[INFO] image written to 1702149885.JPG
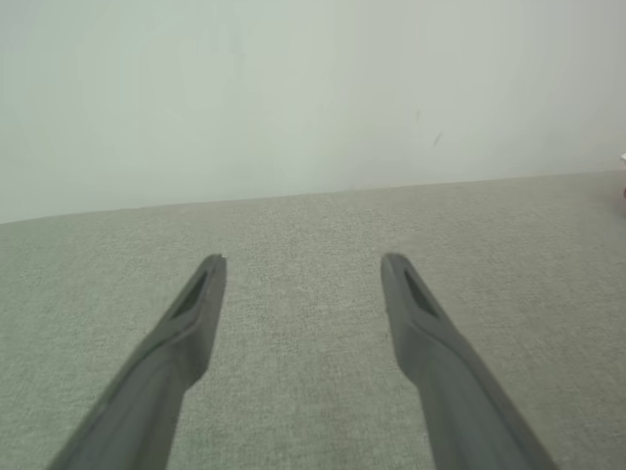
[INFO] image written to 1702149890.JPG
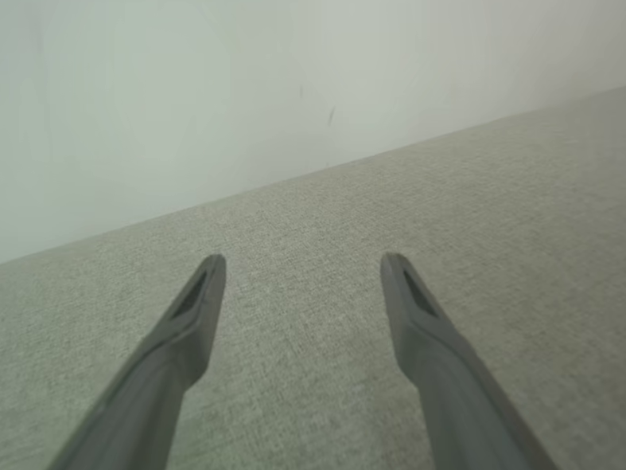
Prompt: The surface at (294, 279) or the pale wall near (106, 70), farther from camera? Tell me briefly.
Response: The pale wall near (106, 70) is the farther one.

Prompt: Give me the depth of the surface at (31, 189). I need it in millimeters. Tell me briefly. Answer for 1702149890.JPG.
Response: Looks like 389 mm.

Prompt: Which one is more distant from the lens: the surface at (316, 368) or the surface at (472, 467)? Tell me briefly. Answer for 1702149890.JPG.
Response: The farther one is the surface at (316, 368).

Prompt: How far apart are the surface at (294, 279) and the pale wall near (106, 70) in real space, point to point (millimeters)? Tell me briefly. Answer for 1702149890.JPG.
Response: Just about 333 mm.

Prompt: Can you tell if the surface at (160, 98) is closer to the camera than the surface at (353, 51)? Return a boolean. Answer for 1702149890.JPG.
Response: true

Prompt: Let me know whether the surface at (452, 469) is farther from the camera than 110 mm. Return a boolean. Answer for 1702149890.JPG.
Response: false

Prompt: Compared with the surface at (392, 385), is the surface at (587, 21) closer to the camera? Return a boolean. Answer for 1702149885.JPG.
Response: false

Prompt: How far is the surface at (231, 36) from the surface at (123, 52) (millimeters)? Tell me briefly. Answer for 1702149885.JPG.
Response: Straight line: 133 mm.

